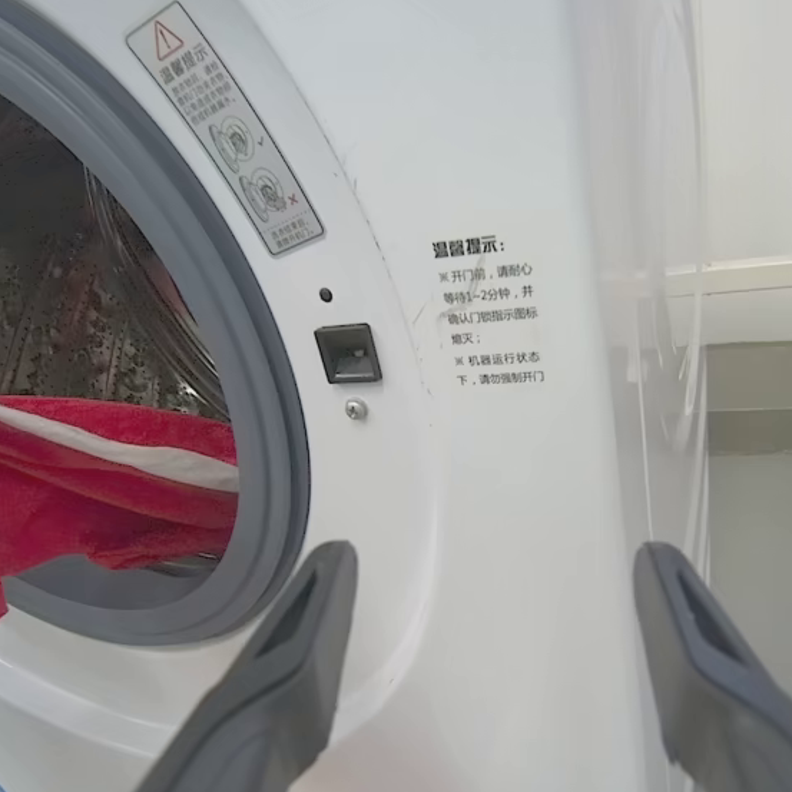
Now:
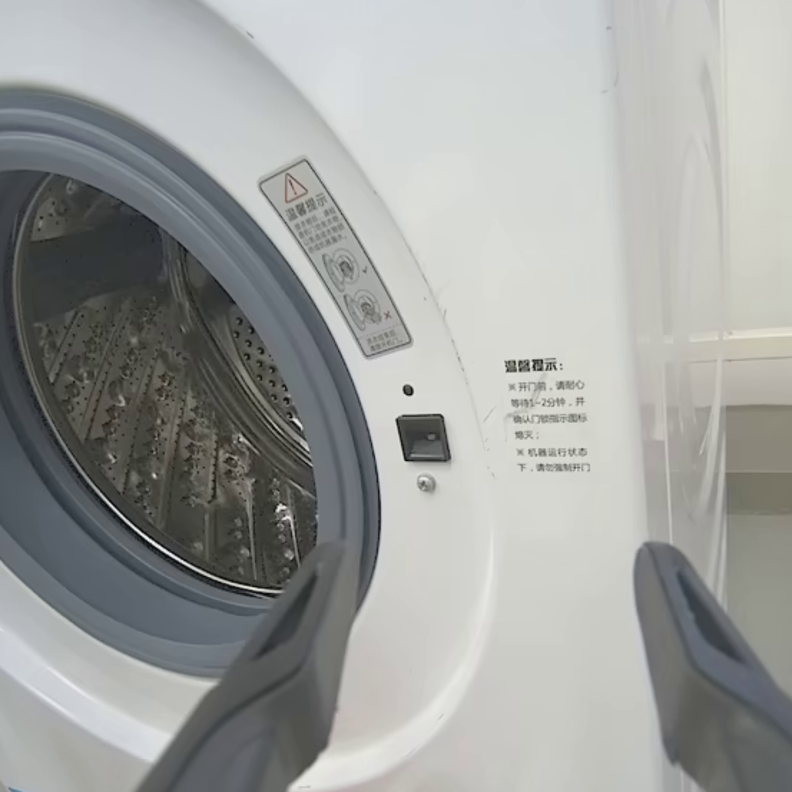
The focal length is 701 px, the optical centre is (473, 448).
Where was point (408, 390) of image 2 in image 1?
[326, 295]
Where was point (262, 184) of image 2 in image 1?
[129, 38]
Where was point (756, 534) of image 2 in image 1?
[739, 475]
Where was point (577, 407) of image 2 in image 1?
[525, 299]
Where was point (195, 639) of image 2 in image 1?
[125, 604]
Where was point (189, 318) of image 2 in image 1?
[122, 258]
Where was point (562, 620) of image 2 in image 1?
[520, 563]
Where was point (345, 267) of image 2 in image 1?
[237, 139]
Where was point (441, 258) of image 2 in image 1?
[347, 112]
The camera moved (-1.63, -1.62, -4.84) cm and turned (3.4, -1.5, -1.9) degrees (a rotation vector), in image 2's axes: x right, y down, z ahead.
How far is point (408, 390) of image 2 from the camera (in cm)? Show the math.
Match in image 1: (326, 295)
Lens distortion: small
Without the rotation = (326, 295) rotated by (-3.4, 1.5, 1.9) degrees = (351, 334)
Shift in x = 351 − 408 = -57 px
Pixels from centre = 351 − 473 = -122 px
Depth = (focal length × move right − pixels from centre × move ahead) / shift = (701 × (-1.63) − (-122) × (-4.84)) / (-57) = (-1142.63 − 590.48) / (-57) = -1733.11 / (-57) = 30.4 cm
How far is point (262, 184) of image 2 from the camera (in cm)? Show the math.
Match in image 1: (129, 38)
Lens distortion: too large to triangulate
Estimated depth ≈ 28.6 cm
